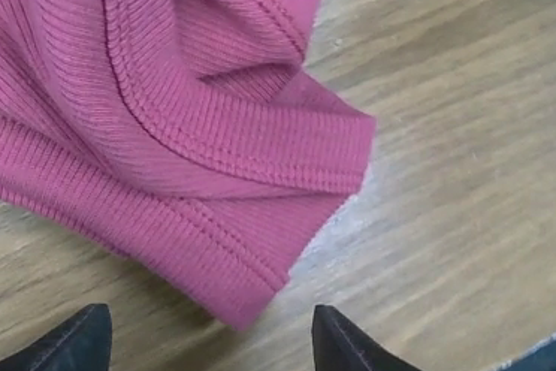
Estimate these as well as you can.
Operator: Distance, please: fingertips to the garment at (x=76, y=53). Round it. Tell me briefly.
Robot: Around 3 inches, I'd say.
